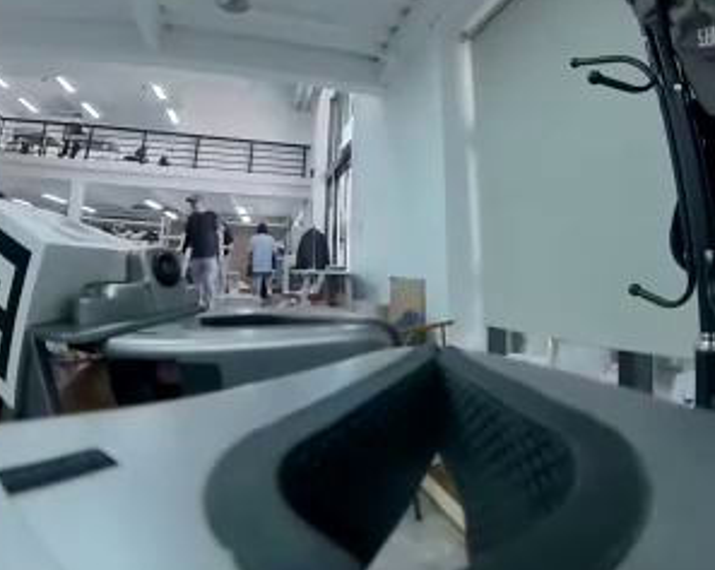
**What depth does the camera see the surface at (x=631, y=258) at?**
Somewhere near 105.5 centimeters.

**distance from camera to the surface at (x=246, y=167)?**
364.1 centimeters from the camera.

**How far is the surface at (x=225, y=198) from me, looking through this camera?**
Its depth is about 368.8 centimeters.

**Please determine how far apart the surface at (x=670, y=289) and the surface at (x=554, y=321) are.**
Approximately 59.2 centimeters.

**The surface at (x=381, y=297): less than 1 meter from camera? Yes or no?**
no

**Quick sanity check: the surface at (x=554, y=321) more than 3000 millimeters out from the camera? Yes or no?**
no

